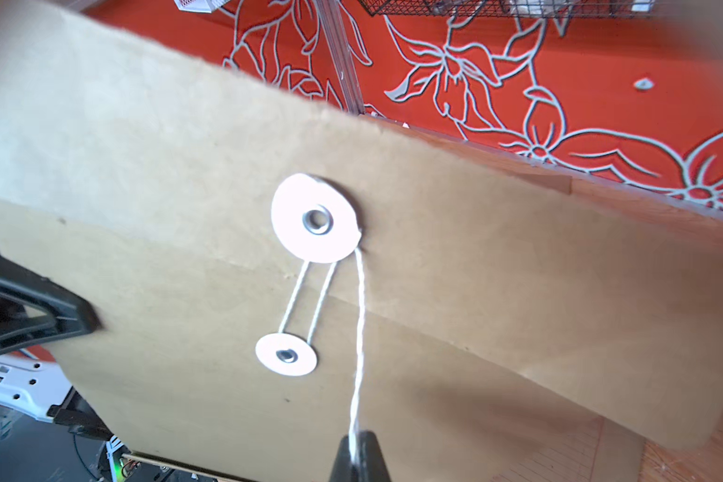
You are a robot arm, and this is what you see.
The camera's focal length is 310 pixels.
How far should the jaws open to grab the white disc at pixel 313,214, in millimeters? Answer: around 24 mm
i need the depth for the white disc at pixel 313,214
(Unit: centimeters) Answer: around 8.2 cm
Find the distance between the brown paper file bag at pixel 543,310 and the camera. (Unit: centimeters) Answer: around 8.6 cm
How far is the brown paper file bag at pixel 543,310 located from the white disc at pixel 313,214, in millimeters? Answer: around 67 mm
